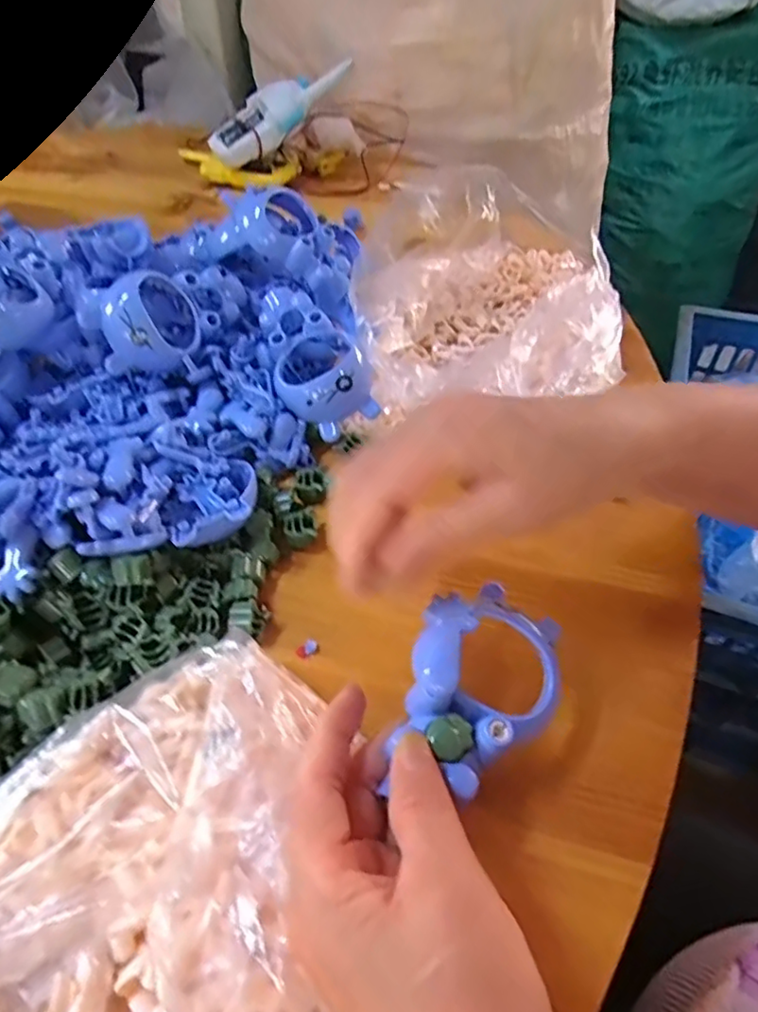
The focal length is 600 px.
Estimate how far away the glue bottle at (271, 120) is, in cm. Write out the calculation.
Endpoints: (233, 168), (346, 59)
Real size ≈ 16.6 cm
Apparent size = sqrt((346 - 233)^2 + (168 - 59)^2) = 157 px
Distance = focal length * real size / apparent size = 600 * 16.6 / 157 = 63.4 cm
